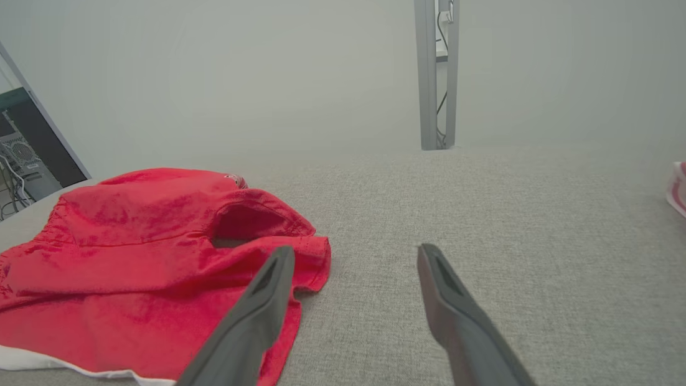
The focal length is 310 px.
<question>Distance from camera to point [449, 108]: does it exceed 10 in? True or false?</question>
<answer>True</answer>
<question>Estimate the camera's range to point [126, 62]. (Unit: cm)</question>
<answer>71.6 cm</answer>
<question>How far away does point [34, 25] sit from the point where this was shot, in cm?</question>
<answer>70.7 cm</answer>
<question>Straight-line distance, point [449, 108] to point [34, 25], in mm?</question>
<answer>935 mm</answer>
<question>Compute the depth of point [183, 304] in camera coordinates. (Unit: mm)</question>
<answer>193 mm</answer>
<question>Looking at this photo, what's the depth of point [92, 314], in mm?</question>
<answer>192 mm</answer>
